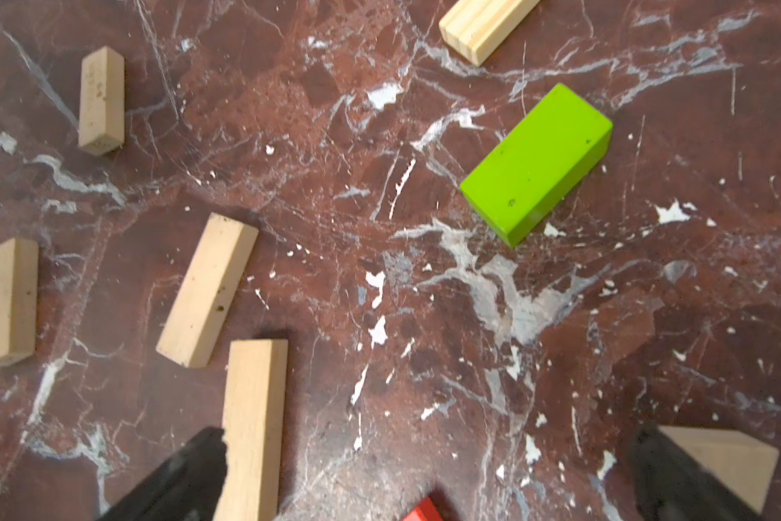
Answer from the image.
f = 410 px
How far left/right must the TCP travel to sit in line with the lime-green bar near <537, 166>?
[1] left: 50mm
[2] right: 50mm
[2]
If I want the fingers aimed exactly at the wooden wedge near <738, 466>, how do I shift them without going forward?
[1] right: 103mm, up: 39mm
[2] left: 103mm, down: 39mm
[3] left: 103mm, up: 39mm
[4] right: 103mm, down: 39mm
[4]
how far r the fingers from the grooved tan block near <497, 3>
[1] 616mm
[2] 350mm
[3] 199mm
[3]
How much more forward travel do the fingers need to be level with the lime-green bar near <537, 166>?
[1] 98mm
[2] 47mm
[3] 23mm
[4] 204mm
[1]
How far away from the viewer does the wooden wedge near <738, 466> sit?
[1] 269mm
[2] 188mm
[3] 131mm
[3]
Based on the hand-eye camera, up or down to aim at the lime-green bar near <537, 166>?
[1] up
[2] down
[1]
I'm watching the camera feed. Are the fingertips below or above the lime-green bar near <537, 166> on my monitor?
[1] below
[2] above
[1]
